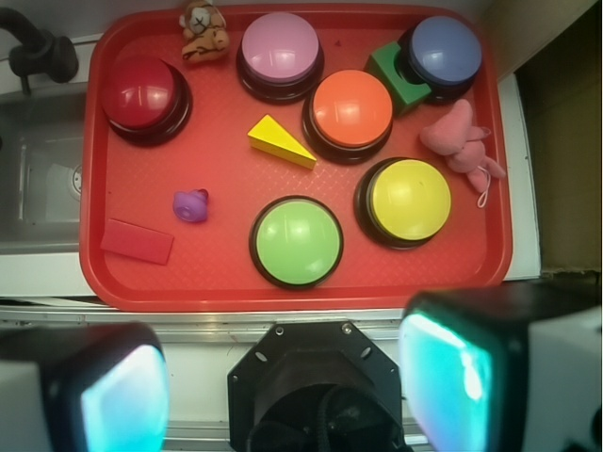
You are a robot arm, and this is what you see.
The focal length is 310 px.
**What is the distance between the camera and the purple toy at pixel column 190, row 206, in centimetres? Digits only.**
27

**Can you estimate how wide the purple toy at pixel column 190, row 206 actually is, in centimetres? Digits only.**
3

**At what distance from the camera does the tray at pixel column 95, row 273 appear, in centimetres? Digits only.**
28

